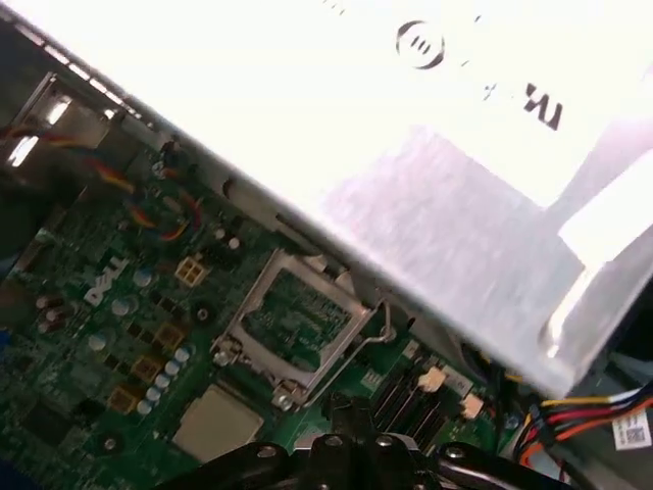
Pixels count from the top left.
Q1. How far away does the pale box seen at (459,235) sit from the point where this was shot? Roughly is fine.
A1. 0.05 meters

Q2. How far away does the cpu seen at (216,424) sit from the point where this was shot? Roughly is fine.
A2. 0.18 meters

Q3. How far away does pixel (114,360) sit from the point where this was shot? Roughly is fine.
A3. 0.19 meters

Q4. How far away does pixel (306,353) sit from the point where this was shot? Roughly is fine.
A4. 0.19 meters

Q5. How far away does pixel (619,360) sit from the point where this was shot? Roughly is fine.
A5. 0.19 meters

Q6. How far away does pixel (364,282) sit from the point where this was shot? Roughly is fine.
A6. 0.17 meters

